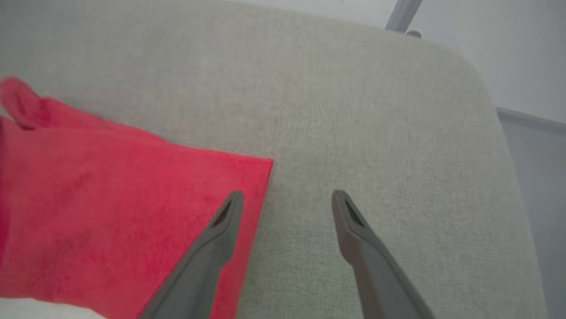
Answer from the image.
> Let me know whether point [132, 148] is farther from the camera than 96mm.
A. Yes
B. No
A.
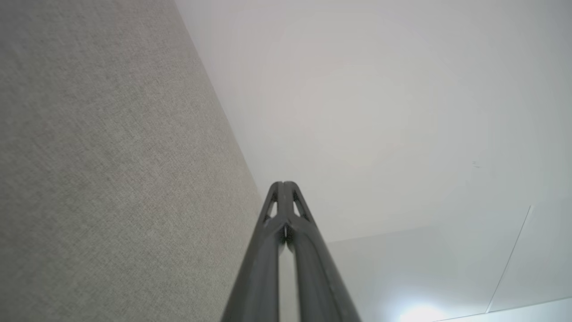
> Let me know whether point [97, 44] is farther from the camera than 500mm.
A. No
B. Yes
A.
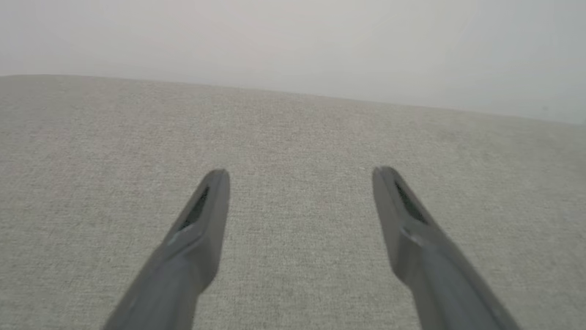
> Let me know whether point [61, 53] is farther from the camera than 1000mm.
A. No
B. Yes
A.
